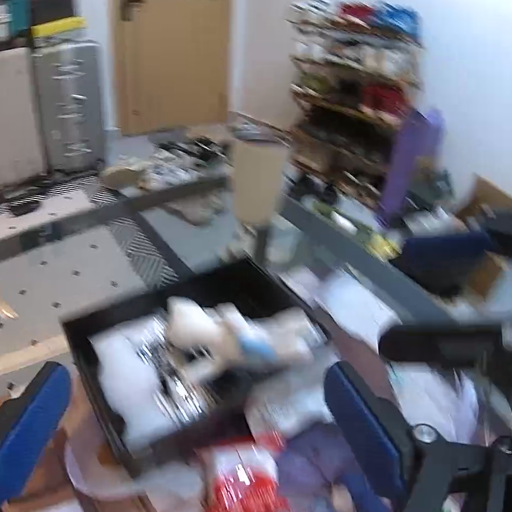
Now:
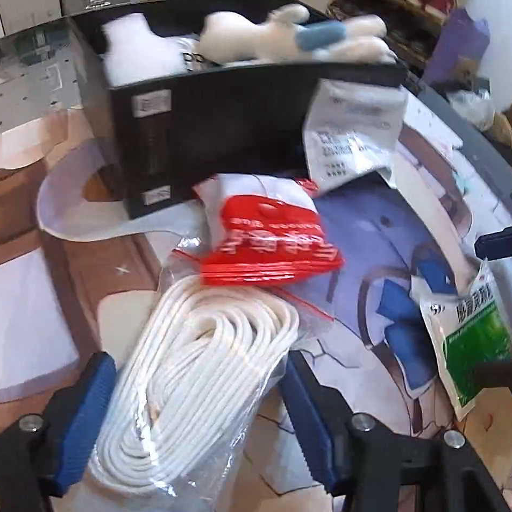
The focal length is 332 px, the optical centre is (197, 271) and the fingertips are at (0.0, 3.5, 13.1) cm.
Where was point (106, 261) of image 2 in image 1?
[122, 509]
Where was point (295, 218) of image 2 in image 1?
[259, 482]
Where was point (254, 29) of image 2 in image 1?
[206, 332]
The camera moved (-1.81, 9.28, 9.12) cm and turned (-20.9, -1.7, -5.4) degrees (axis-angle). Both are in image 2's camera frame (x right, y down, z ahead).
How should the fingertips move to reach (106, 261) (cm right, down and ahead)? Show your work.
In image 1: (122, 509)
Lens distortion: too large to triangulate
Depth ≈ 14.8 cm
Right of the camera ≈ -4.2 cm
Down from the camera ≈ -0.4 cm
Offset = (right, down, depth) - fingertips = (-4.2, -0.4, 14.8) - (0.0, 3.5, 13.1) = (-4.2, -3.9, 1.7) cm
Between the fingers? no
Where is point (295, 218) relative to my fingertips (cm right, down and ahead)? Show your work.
In image 1: (259, 482)
Lens distortion: too large to triangulate
Depth ≈ 13.3 cm
Right of the camera ≈ 4.1 cm
Down from the camera ≈ -2.2 cm
Offset = (right, down, depth) - fingertips = (4.1, -2.2, 13.3) - (0.0, 3.5, 13.1) = (4.1, -5.7, 0.2) cm
Between the fingers? no
